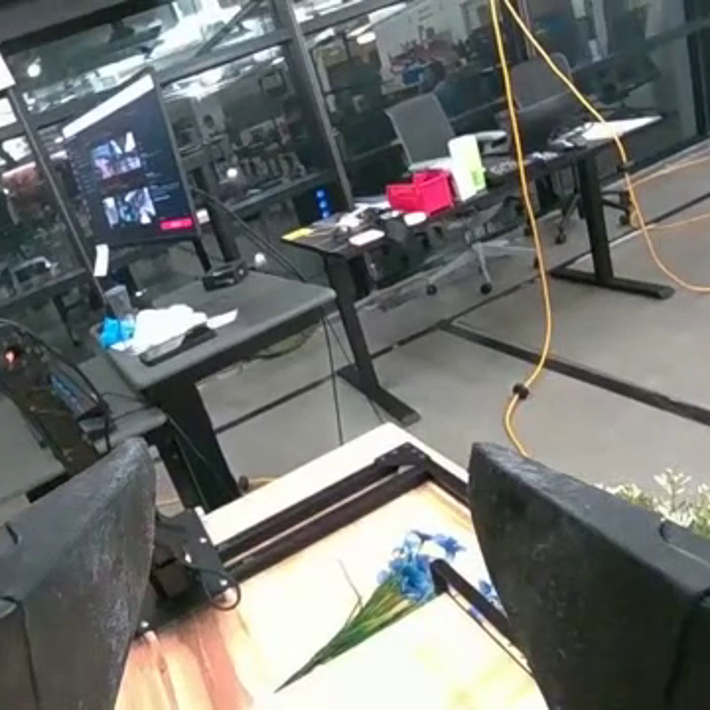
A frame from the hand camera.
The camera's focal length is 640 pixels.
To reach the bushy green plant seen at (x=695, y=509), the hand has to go right.
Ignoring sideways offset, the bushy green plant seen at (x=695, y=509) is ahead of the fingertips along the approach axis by 25.0 cm.
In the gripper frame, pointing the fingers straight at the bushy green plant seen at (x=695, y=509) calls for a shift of 26.6 cm to the right and 18.0 cm down.
